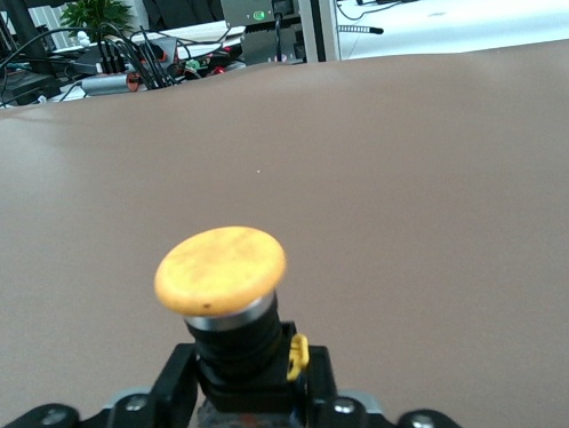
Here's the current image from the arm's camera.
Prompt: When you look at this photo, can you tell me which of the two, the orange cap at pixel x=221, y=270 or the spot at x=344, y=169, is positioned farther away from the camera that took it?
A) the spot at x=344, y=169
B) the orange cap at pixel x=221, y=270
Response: A) the spot at x=344, y=169

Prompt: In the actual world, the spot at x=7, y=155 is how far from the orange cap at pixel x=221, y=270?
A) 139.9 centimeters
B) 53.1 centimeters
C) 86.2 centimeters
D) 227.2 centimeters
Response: B) 53.1 centimeters

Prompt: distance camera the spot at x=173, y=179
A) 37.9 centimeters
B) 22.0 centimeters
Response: A) 37.9 centimeters

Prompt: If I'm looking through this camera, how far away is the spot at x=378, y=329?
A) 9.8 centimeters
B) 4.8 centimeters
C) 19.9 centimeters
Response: C) 19.9 centimeters

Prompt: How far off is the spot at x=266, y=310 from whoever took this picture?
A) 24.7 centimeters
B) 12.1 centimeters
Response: B) 12.1 centimeters

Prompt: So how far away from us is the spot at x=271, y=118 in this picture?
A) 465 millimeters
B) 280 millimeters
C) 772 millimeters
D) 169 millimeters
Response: A) 465 millimeters

